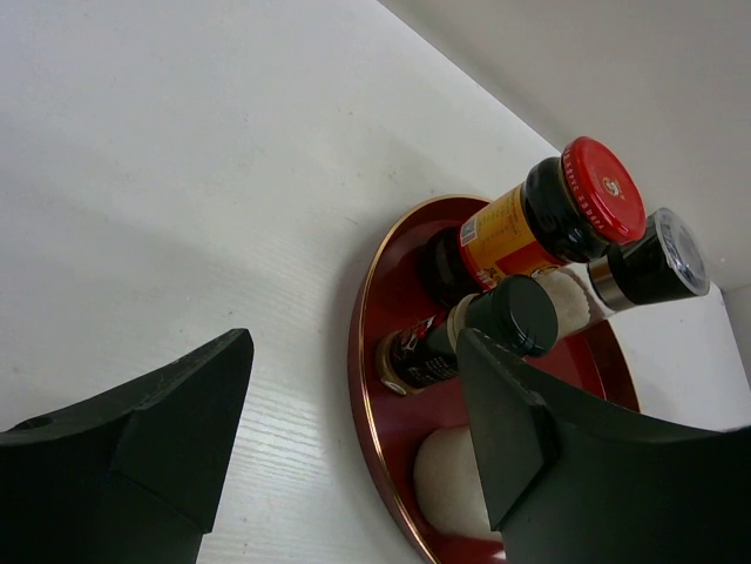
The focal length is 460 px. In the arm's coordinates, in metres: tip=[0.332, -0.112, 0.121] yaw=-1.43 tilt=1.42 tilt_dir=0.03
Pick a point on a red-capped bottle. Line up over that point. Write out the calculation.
Red-capped bottle: at (577, 206)
Where the gripper would land: (228, 407)
Error right in the picture: about 0.122 m
Error up in the picture: about 0.095 m
Picture right, in the arm's axes = (cos(yaw), sin(yaw)) = (cos(-1.43), sin(-1.43)) = (0.140, -0.990)
Picture up, in the arm's axes = (-sin(yaw), cos(yaw)) = (0.990, 0.140)
Move = error right * picture right + error up * picture up = 0.122 * (0.140, -0.990) + 0.095 * (0.990, 0.140) = (0.111, -0.107) m
Goal = tip + move = (0.332, -0.112) + (0.111, -0.107) = (0.443, -0.219) m
Distance to move = sqrt(0.111^2 + (-0.107)^2) = 0.154 m
Lined up before the move (within 0.02 m)? 0.154 >= 0.02, so no
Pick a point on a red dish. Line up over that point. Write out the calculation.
Red dish: at (392, 423)
Where the gripper would land: (228, 407)
Error right in the picture: about 0.099 m
Error up in the picture: about 0.004 m
Picture right, in the arm's axes = (cos(yaw), sin(yaw)) = (cos(-1.43), sin(-1.43)) = (0.140, -0.990)
Picture up, in the arm's axes = (-sin(yaw), cos(yaw)) = (0.990, 0.140)
Move = error right * picture right + error up * picture up = 0.099 * (0.140, -0.990) + 0.004 * (0.990, 0.140) = (0.018, -0.097) m
Goal = tip + move = (0.332, -0.112) + (0.018, -0.097) = (0.350, -0.209) m
Distance to move = sqrt(0.018^2 + (-0.097)^2) = 0.099 m
Lined up before the move (within 0.02 m)? 0.099 >= 0.02, so no
